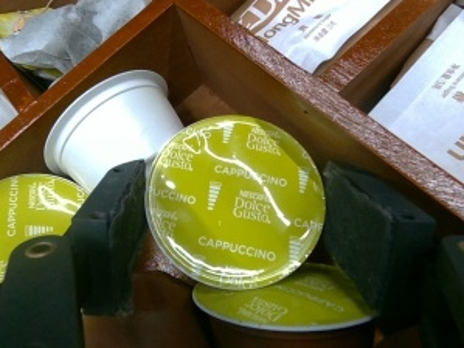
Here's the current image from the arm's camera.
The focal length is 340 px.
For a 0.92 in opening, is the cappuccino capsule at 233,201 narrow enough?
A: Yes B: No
B
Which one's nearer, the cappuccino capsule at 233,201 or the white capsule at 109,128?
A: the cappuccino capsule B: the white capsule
A
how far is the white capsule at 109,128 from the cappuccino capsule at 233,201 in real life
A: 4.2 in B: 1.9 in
B
